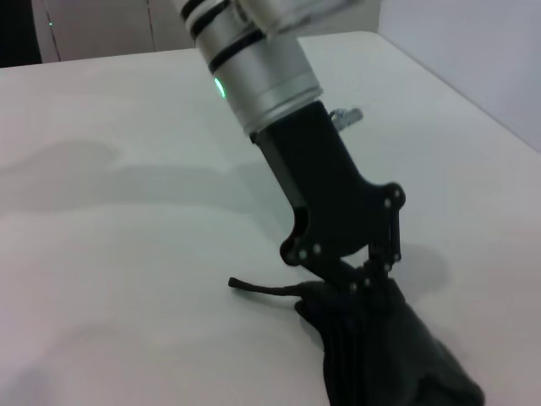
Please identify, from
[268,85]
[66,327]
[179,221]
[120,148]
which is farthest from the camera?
[120,148]

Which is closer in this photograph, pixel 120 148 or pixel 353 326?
pixel 353 326

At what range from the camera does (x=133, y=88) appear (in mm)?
645

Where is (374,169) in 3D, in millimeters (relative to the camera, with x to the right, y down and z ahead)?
(101, -36, 526)

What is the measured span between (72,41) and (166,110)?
1.17m

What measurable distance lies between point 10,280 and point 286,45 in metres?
0.27

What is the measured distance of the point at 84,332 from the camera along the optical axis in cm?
35.9

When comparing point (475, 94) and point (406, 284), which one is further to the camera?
point (475, 94)

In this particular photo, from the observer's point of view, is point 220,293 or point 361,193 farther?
point 220,293

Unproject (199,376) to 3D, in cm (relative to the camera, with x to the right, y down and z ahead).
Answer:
(-5.0, 11.2, 33.6)

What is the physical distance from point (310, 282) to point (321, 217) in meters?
0.07

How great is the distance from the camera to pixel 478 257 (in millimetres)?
432

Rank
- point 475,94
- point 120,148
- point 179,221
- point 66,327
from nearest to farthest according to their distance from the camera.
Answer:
point 66,327
point 179,221
point 120,148
point 475,94

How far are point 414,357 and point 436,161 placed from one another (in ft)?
0.95

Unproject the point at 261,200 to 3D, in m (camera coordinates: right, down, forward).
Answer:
(-0.014, -0.003, 0.480)

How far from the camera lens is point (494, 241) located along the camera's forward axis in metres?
0.45

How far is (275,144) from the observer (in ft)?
1.01

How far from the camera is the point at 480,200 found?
492 mm

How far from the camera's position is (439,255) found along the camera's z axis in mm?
432

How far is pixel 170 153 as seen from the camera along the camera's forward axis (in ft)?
1.76

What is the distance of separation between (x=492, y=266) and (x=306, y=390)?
0.20 m

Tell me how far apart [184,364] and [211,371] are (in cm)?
1.9

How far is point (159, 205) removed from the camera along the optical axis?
0.47 m
